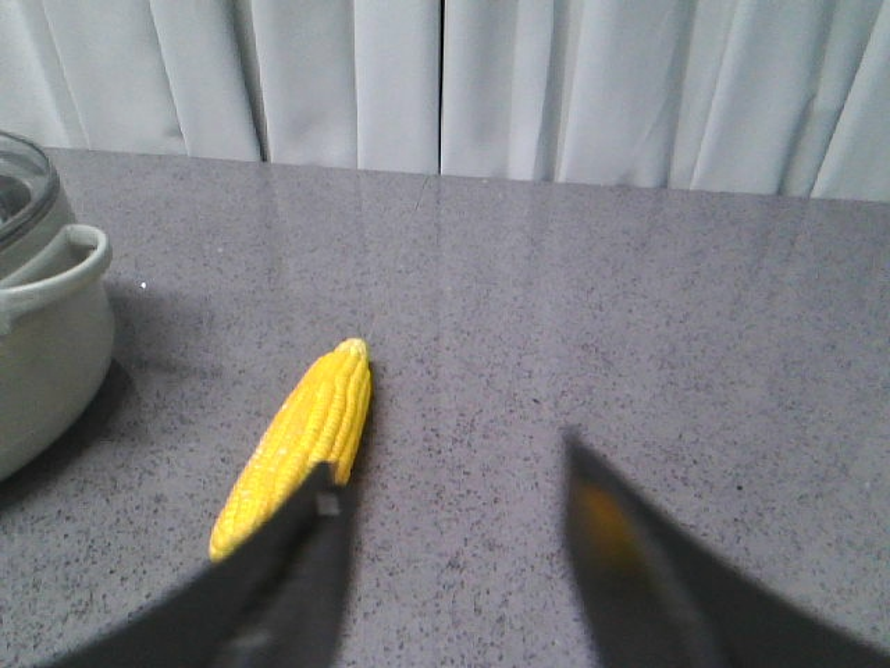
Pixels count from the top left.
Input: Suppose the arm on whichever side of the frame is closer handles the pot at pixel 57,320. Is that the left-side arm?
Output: yes
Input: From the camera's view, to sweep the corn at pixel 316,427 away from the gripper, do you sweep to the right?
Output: no
